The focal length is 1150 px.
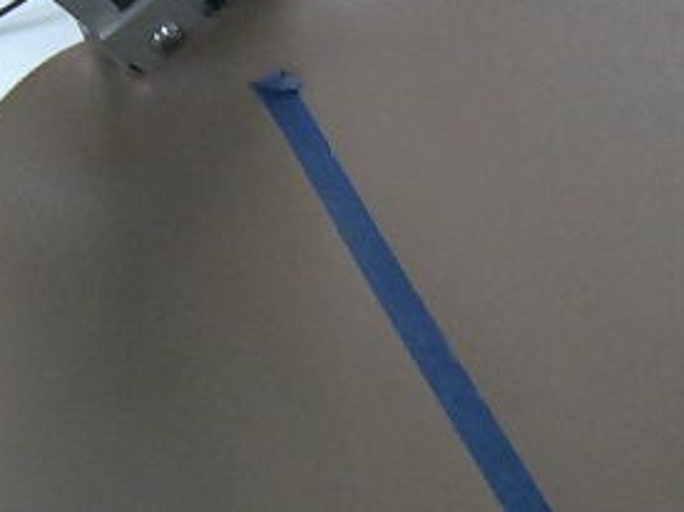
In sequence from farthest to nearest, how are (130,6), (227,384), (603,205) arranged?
(130,6) > (227,384) > (603,205)

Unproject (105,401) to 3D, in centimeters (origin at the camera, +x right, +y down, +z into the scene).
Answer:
(-6.6, 4.1, 33.0)

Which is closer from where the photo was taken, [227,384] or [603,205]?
[603,205]

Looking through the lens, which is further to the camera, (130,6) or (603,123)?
(130,6)

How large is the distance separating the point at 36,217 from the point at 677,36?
198 millimetres

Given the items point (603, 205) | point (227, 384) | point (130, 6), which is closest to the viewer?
point (603, 205)

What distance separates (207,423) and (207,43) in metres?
0.12

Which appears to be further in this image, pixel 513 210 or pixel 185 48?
pixel 185 48

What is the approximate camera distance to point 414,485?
0.28 metres

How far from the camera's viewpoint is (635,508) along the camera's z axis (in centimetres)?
25.5

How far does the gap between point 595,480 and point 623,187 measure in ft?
0.24

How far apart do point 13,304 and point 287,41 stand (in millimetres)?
114

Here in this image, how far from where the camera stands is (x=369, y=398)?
0.964 feet

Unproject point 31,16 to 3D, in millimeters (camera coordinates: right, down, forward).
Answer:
(-142, -110, 554)

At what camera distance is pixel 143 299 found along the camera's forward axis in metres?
0.34

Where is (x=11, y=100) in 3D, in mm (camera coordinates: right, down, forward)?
(-105, -49, 384)

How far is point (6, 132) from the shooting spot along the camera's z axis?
1.247ft

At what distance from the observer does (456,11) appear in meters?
0.32

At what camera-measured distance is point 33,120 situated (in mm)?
377

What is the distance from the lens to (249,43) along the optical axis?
34.9 cm

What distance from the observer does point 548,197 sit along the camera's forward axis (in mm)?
291

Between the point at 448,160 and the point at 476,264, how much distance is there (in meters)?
0.03

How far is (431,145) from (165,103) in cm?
9.0
